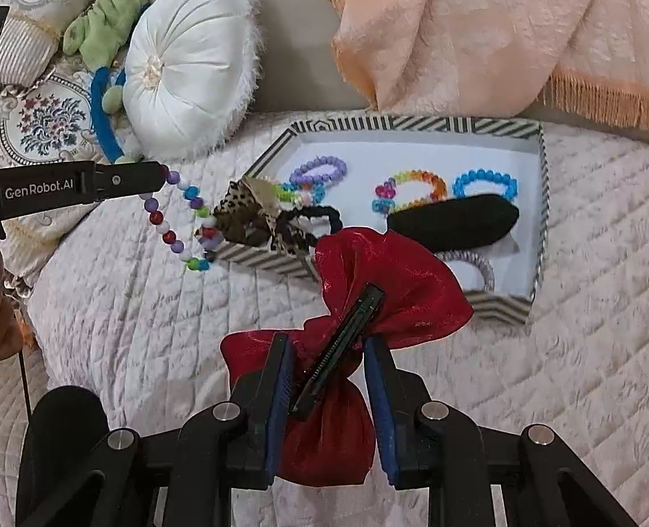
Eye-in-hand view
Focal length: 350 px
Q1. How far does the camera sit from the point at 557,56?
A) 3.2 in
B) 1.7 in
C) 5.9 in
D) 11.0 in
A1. D

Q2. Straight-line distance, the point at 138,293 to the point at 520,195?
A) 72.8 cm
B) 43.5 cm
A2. B

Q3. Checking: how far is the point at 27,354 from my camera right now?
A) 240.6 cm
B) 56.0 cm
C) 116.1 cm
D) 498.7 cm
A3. B

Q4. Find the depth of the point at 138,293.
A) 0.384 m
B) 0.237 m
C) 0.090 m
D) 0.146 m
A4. A

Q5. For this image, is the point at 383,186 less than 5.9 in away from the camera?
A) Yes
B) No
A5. B

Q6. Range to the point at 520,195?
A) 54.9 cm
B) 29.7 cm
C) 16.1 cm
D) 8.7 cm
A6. B

